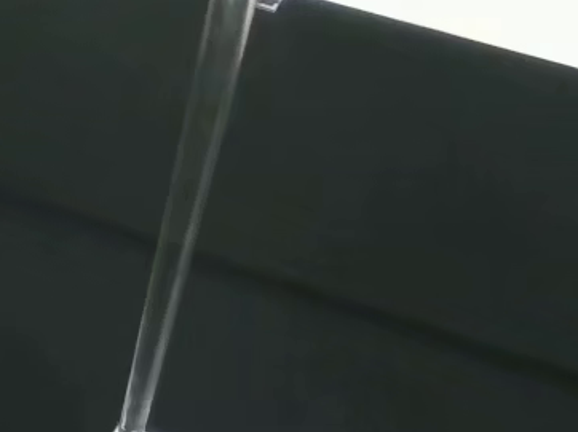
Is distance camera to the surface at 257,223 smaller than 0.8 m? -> yes
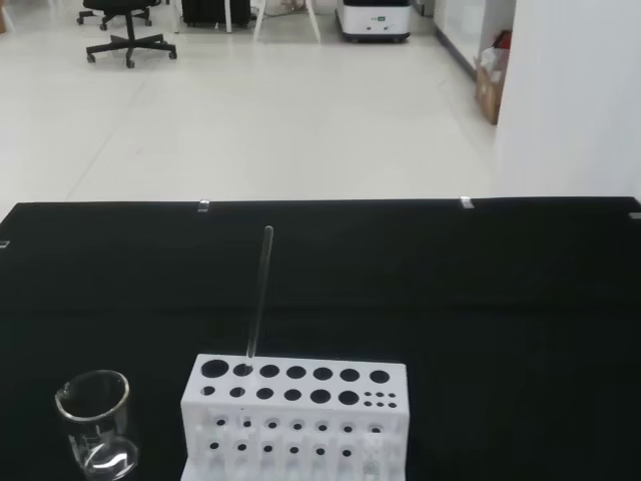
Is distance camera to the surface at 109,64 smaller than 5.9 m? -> yes
